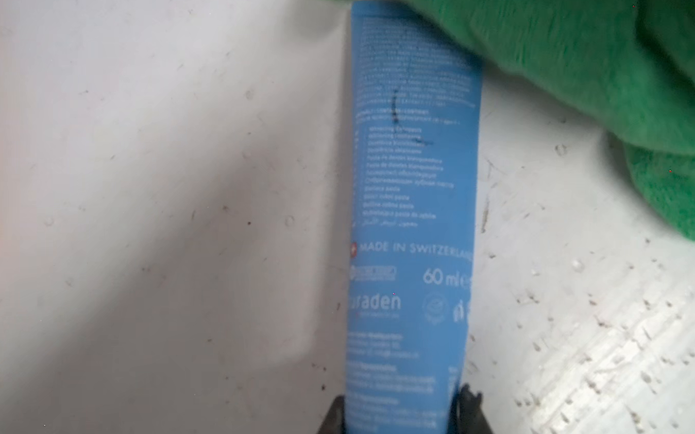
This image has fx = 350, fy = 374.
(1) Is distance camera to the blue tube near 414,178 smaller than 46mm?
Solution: no
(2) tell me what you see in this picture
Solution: a blue tube with white printing lies on a scuffed white surface, with green fabric at the upper right and dark gripper tips at the bottom edge.
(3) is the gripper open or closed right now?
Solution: it looks partly open, with its dark tips on either side of the tube's lower end.
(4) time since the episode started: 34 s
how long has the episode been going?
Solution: 34 seconds
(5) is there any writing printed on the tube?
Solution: yes, it has lots of white text on it.
